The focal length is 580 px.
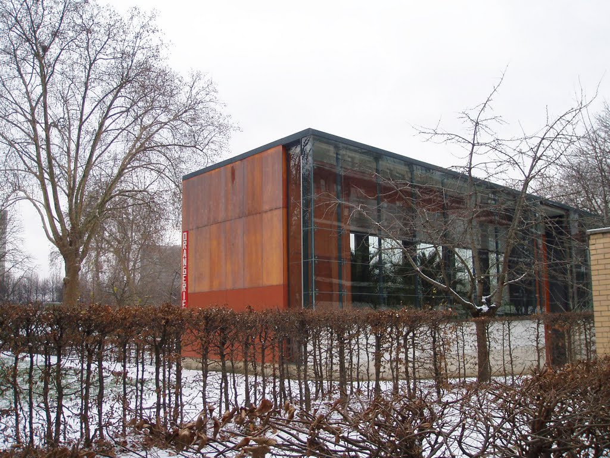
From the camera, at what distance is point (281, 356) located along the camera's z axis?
366 inches

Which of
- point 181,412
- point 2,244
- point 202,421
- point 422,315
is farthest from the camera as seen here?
point 2,244

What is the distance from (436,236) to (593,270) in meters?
3.84

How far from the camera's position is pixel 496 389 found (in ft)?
12.8

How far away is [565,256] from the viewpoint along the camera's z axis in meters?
20.3

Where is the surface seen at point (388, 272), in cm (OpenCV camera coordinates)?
(271, 140, 1864)

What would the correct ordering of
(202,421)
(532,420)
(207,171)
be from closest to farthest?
(202,421)
(532,420)
(207,171)

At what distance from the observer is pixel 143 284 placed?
4884cm

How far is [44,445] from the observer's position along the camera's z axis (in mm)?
6359

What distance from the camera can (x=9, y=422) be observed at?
668 centimetres

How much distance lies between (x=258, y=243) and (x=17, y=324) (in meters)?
11.6

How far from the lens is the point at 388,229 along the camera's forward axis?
48.5ft

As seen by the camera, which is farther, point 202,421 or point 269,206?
point 269,206

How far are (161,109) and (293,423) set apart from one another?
80.3ft

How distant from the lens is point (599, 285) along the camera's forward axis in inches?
362

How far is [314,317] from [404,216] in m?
5.64

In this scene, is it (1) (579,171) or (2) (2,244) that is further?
(2) (2,244)

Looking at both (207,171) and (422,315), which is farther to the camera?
(207,171)

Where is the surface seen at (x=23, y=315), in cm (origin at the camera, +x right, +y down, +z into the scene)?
(-318, 97, 652)

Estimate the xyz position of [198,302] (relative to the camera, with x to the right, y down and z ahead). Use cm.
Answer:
(-378, 260, 2038)

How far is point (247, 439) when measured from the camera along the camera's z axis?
236 centimetres

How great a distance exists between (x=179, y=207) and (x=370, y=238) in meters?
10.7

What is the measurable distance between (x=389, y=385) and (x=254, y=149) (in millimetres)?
9718
